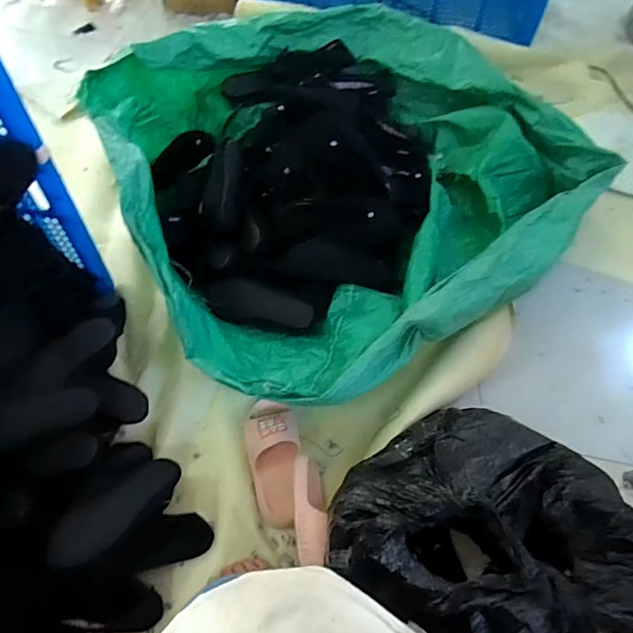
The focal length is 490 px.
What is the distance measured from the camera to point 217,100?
136.2cm

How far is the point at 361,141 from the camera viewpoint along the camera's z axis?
1059 millimetres

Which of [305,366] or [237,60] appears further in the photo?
[237,60]

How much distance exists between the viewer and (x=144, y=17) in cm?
187.8

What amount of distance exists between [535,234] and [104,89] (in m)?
1.081

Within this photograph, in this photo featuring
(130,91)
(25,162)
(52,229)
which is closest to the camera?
(25,162)

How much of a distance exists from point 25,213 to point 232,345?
476 mm

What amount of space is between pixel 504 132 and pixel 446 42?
32.7 centimetres

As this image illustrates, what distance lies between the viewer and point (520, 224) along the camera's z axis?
1191mm

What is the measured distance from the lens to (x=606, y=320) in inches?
47.11

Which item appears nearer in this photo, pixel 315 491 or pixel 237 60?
pixel 315 491

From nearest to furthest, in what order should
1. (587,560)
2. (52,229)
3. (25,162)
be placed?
1. (587,560)
2. (25,162)
3. (52,229)

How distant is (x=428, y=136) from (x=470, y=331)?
0.610 meters

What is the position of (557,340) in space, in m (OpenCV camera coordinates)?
(0.554, 0.057, 1.130)

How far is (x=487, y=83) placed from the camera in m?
1.367

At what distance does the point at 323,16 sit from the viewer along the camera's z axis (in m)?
1.405

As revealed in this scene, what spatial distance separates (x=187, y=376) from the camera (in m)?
1.031

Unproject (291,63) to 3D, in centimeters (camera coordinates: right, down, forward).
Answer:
(-6.8, -68.1, 133.1)

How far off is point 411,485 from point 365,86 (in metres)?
1.055

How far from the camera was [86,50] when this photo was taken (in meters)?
1.662

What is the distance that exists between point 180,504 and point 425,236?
759 mm

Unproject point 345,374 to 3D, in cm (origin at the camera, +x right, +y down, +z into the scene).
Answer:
(5.0, 10.2, 84.6)

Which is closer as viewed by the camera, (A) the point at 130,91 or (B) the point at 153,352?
(B) the point at 153,352
